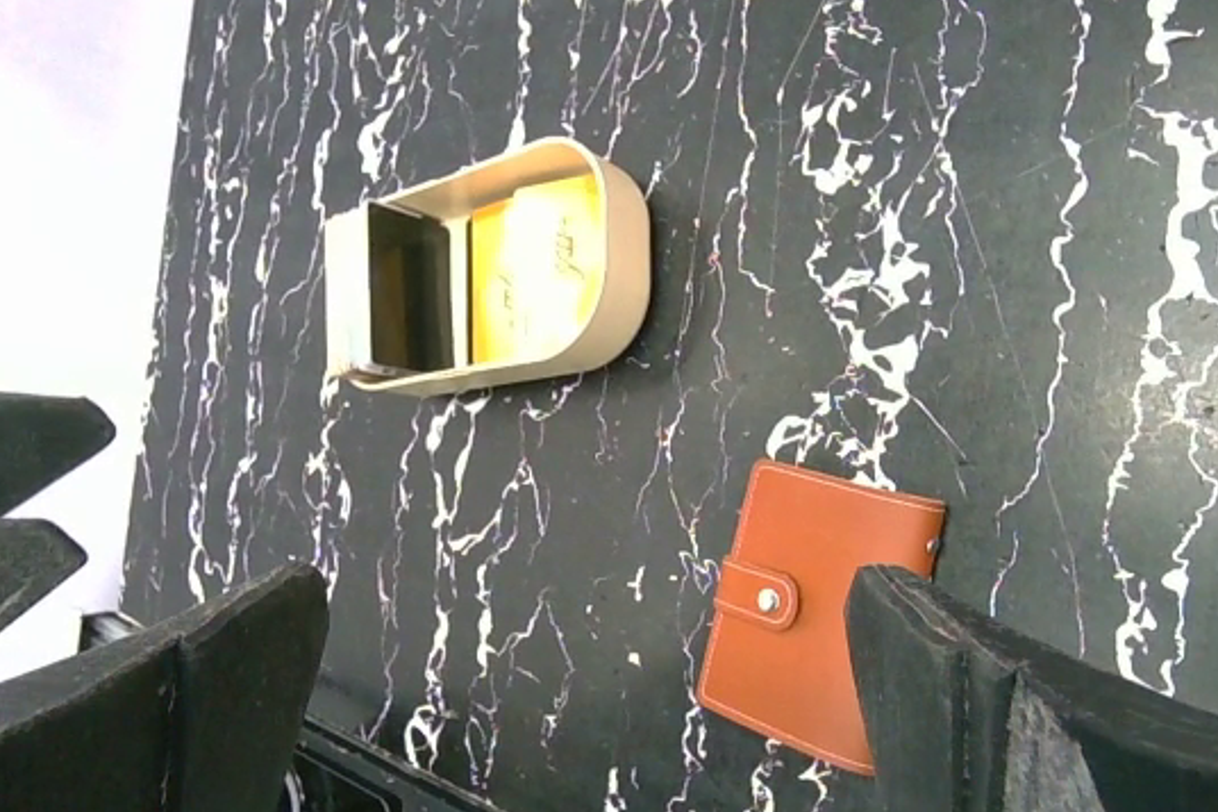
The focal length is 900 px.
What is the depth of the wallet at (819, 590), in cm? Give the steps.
Physical size ≈ 10.3 cm
Edge pixels: (777, 739), (851, 483)
Apparent size = sqrt((851 - 777)^2 + (739 - 483)^2) = 266 px
Distance = focal length * physical size / apparent size = 900 * 10.3 / 266 = 34.8 cm
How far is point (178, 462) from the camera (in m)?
0.671
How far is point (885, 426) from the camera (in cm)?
34.6
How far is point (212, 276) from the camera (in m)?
0.656
